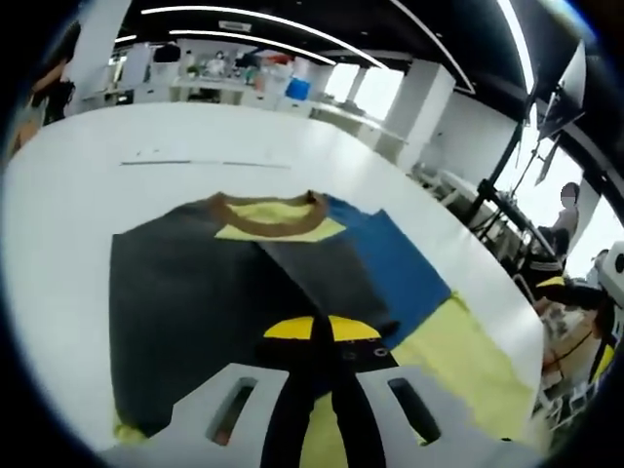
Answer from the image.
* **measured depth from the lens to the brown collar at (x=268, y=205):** 0.22 meters
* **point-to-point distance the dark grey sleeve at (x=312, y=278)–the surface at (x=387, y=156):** 3.99 meters
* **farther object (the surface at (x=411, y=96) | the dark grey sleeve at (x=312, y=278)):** The surface at (x=411, y=96)
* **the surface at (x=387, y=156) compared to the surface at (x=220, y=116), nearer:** The surface at (x=220, y=116)
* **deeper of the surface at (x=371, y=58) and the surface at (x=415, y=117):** The surface at (x=371, y=58)
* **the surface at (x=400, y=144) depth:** 3.41 meters
